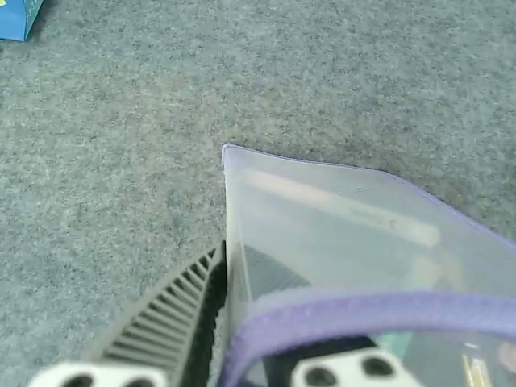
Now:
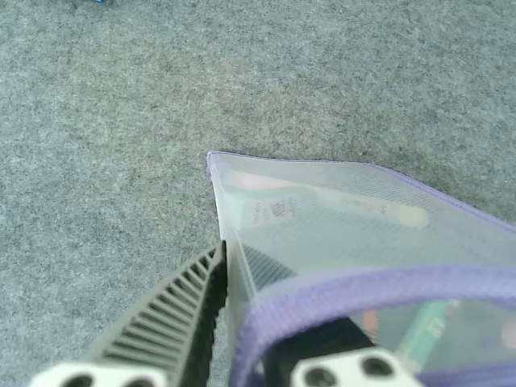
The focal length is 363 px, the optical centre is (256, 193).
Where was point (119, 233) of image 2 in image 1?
[73, 271]
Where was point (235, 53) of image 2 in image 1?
[168, 71]
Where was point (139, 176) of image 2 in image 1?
[86, 210]
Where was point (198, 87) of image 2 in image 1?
[136, 111]
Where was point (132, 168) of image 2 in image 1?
[78, 203]
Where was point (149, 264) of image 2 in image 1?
[108, 298]
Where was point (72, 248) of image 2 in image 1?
[27, 295]
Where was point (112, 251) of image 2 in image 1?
[68, 292]
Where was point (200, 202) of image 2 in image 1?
[152, 226]
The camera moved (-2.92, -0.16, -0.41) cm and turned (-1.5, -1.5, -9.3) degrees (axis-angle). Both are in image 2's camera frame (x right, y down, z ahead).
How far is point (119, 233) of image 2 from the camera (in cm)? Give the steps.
In image 1: (73, 271)
Lens distortion: small
Without the rotation = (73, 271) rotated by (1.5, 1.5, 9.3) degrees = (76, 231)
Shift in x = 76 - 119 = -43 px
Pixels from centre = 76 - 256 = -180 px
Depth = (focal length * move right - pixels from centre * move ahead) / shift = (363 * (-2.92) - (-180) * (-0.41)) / (-43) = (-1059.96 - 73.8) / (-43) = -1133.76 / (-43) = 26.4 cm
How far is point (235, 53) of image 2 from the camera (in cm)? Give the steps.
In image 1: (168, 71)
Lens distortion: small
Without the rotation = (168, 71) rotated by (1.5, 1.5, 9.3) degrees = (199, 49)
Shift in x = 199 - 235 = -36 px
Pixels from centre = 199 - 256 = -57 px
Depth = (focal length * move right - pixels from centre * move ahead) / shift = (363 * (-2.92) - (-57) * (-0.41)) / (-36) = (-1059.96 - 23.37) / (-36) = -1083.33 / (-36) = 30.1 cm
